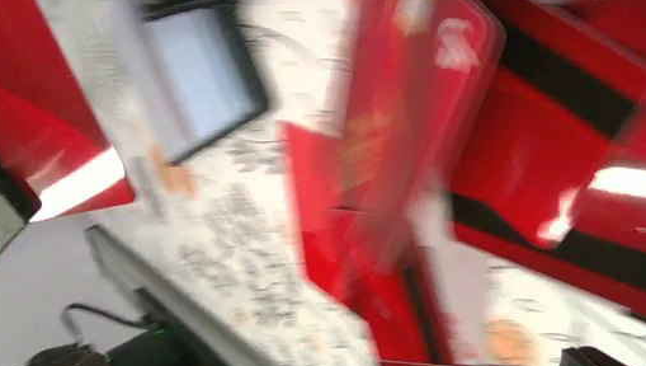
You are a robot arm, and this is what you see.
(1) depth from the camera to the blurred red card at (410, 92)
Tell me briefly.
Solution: It's 0.147 meters away.
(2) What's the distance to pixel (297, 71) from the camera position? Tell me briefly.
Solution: Roughly 0.211 meters from the viewpoint.
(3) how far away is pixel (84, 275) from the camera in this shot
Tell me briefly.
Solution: I'd say 0.769 meters.
